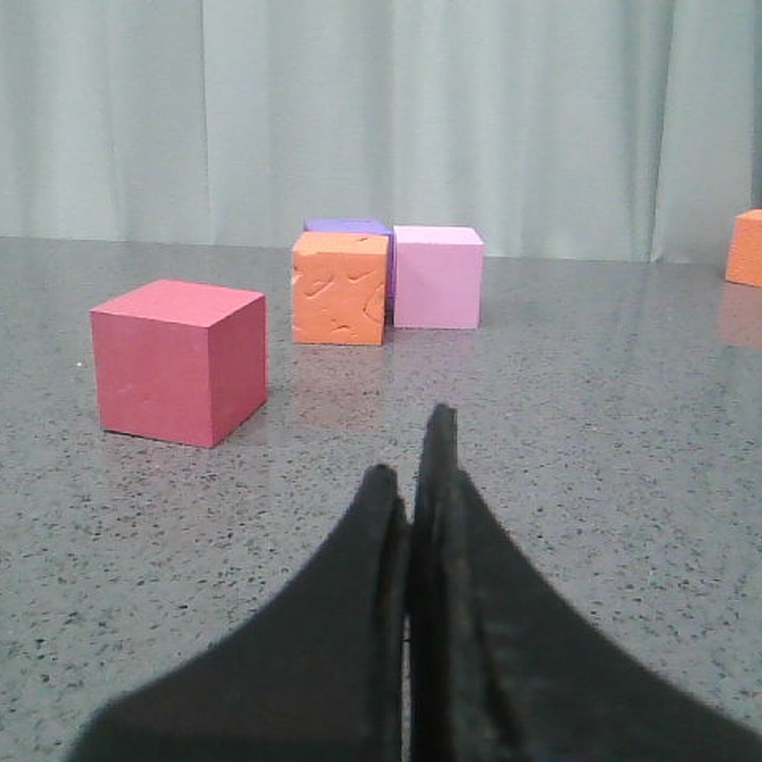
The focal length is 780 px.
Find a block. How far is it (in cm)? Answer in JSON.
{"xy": [178, 345], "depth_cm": 35.2}
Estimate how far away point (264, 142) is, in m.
0.754
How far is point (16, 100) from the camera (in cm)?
74.9
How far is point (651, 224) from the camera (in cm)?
77.7
